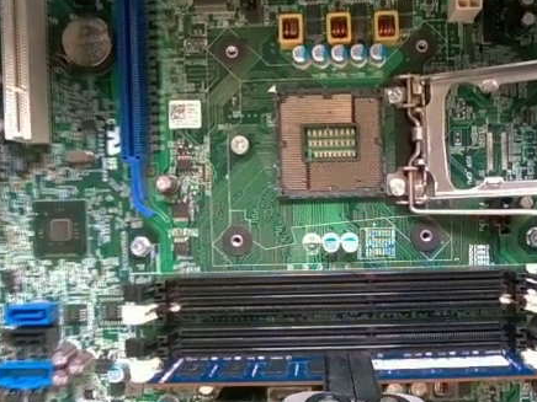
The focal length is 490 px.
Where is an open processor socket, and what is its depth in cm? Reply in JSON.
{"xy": [331, 144], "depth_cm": 19.2}
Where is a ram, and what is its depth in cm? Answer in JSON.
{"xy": [238, 366], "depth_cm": 18.1}
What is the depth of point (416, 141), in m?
0.187
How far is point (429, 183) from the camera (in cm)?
18.8
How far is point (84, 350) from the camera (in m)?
0.196
